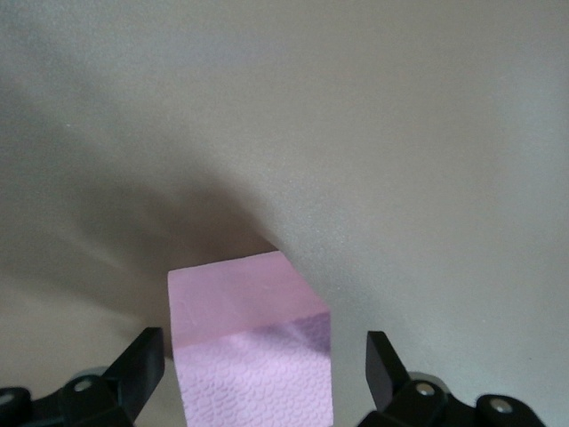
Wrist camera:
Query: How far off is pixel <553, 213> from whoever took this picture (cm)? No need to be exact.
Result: Approximately 25 centimetres.
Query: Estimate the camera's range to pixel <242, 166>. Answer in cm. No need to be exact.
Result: Somewhere near 17 centimetres.
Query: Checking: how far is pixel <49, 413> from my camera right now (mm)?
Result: Looks like 99 millimetres.
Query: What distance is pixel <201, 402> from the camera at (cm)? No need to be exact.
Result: I'd say 12 centimetres.
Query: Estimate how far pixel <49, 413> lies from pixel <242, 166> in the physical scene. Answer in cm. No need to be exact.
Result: Roughly 12 centimetres in a straight line.
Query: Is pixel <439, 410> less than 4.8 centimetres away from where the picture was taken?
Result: No
